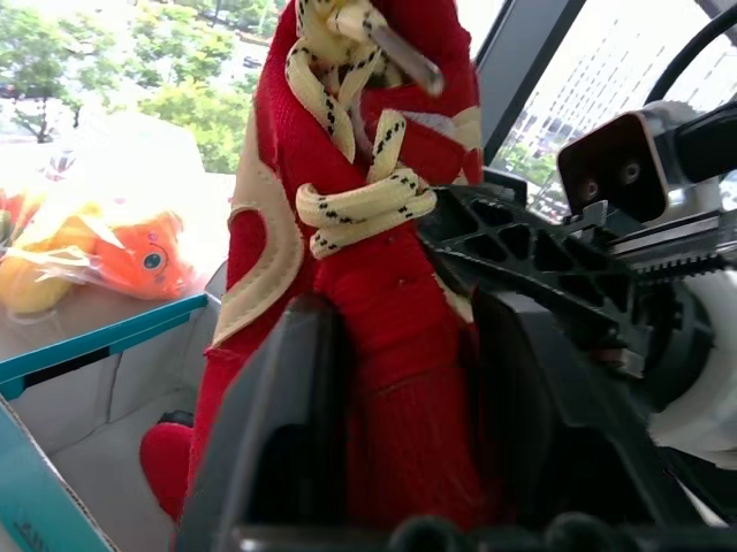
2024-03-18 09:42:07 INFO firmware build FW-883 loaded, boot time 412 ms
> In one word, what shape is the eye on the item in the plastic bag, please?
Round
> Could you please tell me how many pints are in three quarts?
Six pints
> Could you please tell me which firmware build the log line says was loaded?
FW-883
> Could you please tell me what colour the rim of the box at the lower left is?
The rim of the box is teal.
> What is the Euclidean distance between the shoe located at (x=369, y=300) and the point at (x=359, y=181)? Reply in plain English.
The real-world distance between the shoe located at (x=369, y=300) and the point at (x=359, y=181) is approximately 0.023 m.
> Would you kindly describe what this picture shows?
A black robotic gripper holds a red shoe with cream laces above an open box, with bagged soft-looking items on a white surface and a bright window behind.
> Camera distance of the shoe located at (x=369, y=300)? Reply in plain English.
As far as I can tell, the shoe located at (x=369, y=300) is 0.083 m from the camera.
